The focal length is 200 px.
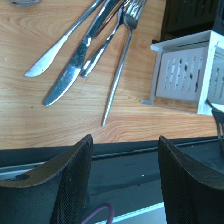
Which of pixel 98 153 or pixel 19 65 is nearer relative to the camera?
pixel 19 65

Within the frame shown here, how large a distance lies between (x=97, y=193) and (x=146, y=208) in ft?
0.406

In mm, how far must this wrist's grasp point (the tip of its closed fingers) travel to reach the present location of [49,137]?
191

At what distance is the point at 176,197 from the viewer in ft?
0.295

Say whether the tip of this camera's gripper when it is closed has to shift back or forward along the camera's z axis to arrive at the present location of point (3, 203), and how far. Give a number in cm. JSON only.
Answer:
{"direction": "back", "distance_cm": 10.1}

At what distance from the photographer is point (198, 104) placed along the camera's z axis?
274mm

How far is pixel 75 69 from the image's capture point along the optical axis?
306mm

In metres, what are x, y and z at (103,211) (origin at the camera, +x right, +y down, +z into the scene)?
(-0.016, 0.179, 0.364)

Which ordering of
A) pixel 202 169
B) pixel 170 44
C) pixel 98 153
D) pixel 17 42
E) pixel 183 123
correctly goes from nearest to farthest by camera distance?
pixel 202 169 → pixel 17 42 → pixel 170 44 → pixel 98 153 → pixel 183 123

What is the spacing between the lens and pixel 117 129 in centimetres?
35.9

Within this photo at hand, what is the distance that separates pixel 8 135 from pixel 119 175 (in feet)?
0.647

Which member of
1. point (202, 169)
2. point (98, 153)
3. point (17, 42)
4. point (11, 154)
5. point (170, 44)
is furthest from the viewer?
point (98, 153)

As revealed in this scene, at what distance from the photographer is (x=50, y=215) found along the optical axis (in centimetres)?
6.7

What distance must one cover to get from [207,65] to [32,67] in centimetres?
23.4

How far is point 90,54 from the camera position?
1.036ft

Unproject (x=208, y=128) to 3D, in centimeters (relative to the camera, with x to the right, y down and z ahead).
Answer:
(23.1, 3.9, 46.8)

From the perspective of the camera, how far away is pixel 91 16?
12.12 inches

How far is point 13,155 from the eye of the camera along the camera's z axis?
29.4 cm

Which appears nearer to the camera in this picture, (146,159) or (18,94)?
(18,94)

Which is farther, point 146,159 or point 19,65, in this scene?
point 146,159

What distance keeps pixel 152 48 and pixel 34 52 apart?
7.80 inches

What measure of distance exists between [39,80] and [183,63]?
0.212m

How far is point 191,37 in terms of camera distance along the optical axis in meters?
0.278

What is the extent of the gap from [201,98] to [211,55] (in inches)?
2.21

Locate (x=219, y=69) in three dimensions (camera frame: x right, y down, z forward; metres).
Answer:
(0.180, -0.072, 0.326)

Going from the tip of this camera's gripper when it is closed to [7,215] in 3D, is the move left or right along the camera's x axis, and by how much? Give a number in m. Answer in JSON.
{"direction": "left", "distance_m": 0.035}

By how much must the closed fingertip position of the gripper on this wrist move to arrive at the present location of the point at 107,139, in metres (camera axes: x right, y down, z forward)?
(-0.017, 0.027, 0.204)
